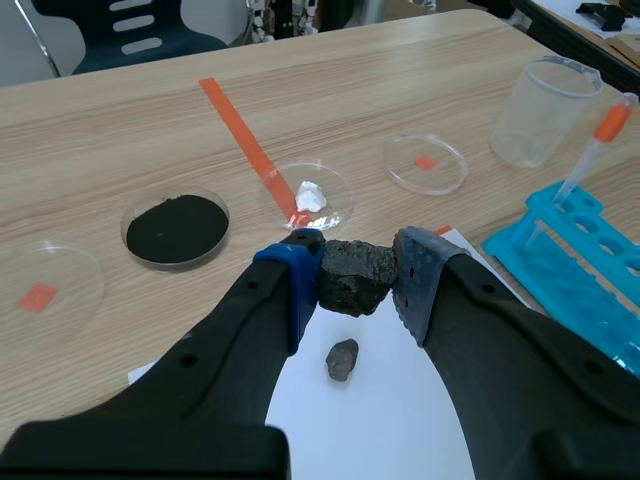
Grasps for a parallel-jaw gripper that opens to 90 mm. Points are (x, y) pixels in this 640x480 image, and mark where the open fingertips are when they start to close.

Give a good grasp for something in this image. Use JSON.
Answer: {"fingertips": [[286, 197], [337, 203]]}

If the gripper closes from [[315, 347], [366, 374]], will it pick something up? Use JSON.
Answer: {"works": true}

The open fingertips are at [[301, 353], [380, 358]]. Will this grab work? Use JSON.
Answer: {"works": true}

